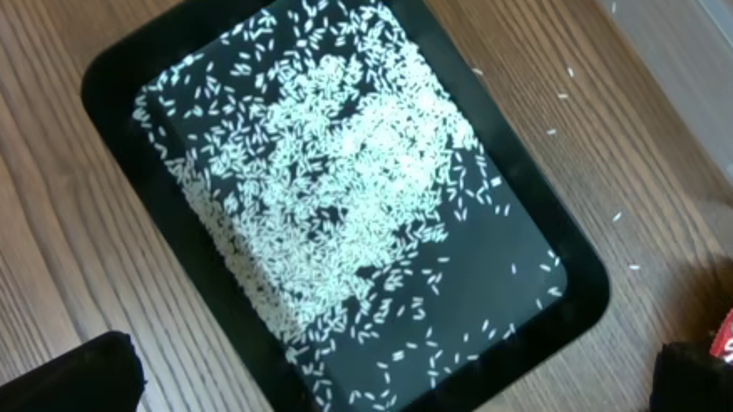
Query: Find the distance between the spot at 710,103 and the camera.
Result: 28.3cm from the camera.
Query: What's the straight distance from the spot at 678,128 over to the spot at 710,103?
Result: It comes to 4.2cm.
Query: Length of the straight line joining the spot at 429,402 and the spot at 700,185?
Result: Estimated: 21.1cm.
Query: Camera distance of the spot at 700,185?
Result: Estimated at 32.3cm.
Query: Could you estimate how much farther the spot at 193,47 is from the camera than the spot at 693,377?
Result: by 24.8cm
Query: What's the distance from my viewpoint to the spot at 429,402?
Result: I'd say 32.1cm.
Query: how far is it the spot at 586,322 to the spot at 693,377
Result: Around 24.3cm.
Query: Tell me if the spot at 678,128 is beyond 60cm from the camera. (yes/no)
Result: No
